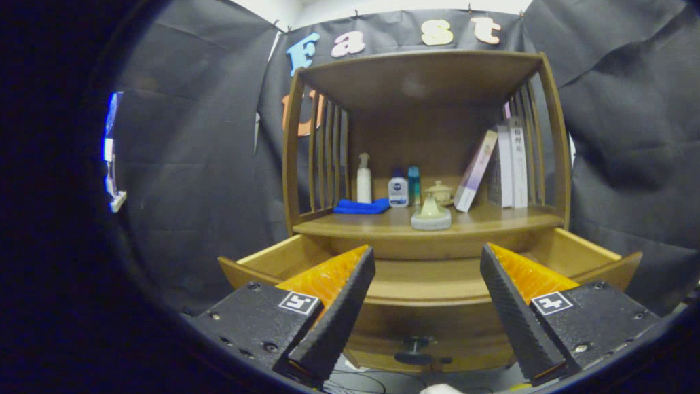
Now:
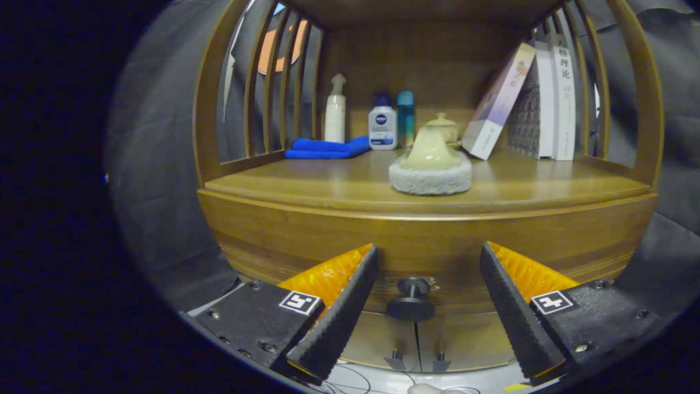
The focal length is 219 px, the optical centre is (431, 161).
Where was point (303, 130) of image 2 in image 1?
[341, 192]
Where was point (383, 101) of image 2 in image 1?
[398, 174]
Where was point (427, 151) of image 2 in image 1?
[428, 209]
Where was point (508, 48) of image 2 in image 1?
[482, 130]
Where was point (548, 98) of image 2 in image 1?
[507, 167]
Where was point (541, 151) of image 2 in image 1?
[503, 203]
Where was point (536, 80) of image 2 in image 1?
[498, 156]
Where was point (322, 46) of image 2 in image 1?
[348, 126]
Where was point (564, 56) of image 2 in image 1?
[518, 135]
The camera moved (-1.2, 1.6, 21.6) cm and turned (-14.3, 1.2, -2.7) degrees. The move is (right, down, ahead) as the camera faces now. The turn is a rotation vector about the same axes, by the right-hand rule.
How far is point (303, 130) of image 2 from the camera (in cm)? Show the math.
In image 1: (341, 192)
Lens distortion: too large to triangulate
Depth ~ 42.3 cm
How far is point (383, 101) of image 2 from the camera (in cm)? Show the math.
In image 1: (398, 174)
Lens distortion: too large to triangulate
Depth ~ 43.9 cm
